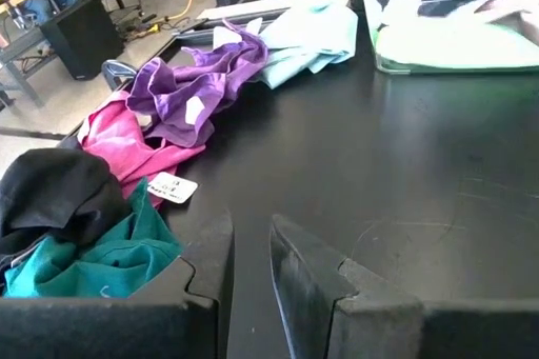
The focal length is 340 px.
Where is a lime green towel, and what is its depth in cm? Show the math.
Pixel: (454, 43)
Edges: (465, 68), (468, 22)
Apparent size = √((468 − 465)² + (68 − 22)²) = 46 px
Real size ≈ 4.6 cm
Distance from the camera = focal length × real size ÷ apparent size = 340 × 4.6 ÷ 46 = 34.0 cm
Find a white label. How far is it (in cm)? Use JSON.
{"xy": [173, 188], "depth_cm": 36.7}
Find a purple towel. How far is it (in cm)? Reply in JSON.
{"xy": [165, 86], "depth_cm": 43.1}
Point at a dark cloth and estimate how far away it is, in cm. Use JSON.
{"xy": [56, 197], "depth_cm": 31.3}
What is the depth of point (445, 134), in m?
0.311
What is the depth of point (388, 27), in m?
0.396
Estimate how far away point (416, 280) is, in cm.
22.8
